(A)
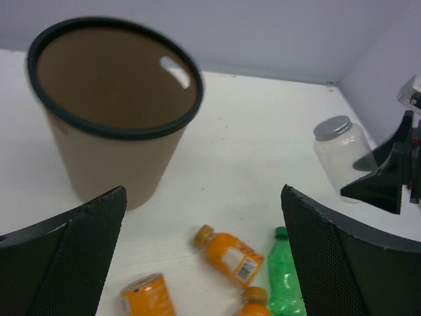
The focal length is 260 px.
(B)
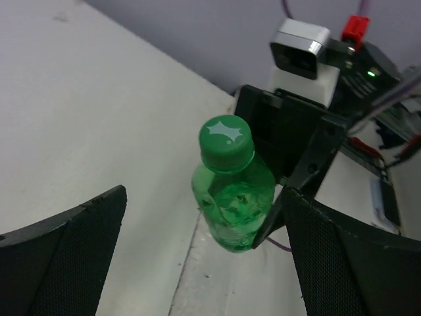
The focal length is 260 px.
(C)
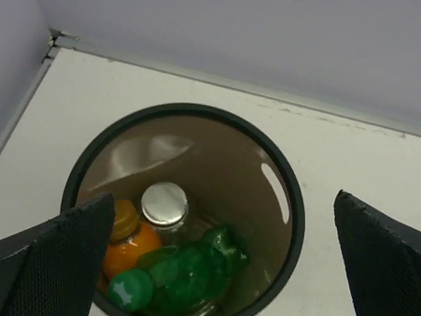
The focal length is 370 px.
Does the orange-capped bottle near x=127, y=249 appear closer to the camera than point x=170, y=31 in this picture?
Yes
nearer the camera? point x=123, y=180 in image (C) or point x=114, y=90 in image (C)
In the depth comparison of point x=123, y=180 in image (C) and point x=114, y=90 in image (C), the closer one is point x=123, y=180 in image (C).
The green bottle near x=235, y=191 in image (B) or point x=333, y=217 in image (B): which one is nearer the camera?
Between the green bottle near x=235, y=191 in image (B) and point x=333, y=217 in image (B), the lens is nearest to point x=333, y=217 in image (B).
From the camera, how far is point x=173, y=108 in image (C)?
From where the picture was taken, point x=173, y=108 in image (C) is about 33.2 cm away.
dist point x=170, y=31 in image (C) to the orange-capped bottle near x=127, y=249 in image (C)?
In the real scene, point x=170, y=31 in image (C) and the orange-capped bottle near x=127, y=249 in image (C) are separated by 41.0 cm, point to point.
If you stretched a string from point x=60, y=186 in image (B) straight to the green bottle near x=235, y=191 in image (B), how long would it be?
The vector from point x=60, y=186 in image (B) to the green bottle near x=235, y=191 in image (B) has a length of 32.9 cm.
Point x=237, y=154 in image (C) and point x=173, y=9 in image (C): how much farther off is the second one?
The depth of point x=173, y=9 in image (C) exceeds that of point x=237, y=154 in image (C) by 23.2 cm.
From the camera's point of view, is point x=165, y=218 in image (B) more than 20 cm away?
Yes
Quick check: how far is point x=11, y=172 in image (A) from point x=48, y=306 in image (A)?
The Euclidean distance from point x=11, y=172 in image (A) to point x=48, y=306 in image (A) measures 45.0 cm.
